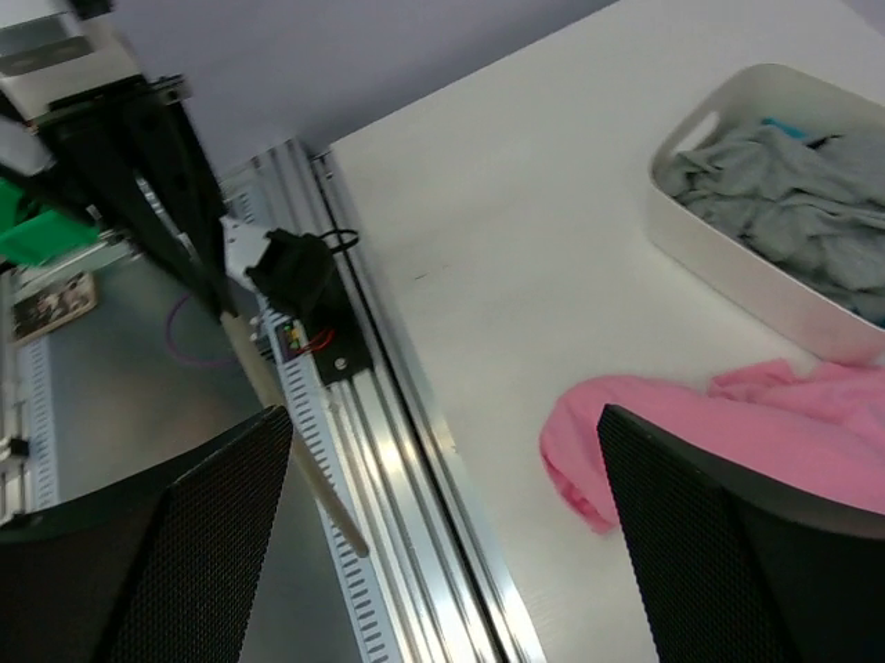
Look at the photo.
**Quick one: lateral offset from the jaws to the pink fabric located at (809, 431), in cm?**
Right: 31 centimetres.

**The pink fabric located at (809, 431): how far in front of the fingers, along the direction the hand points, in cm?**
Around 15 centimetres.

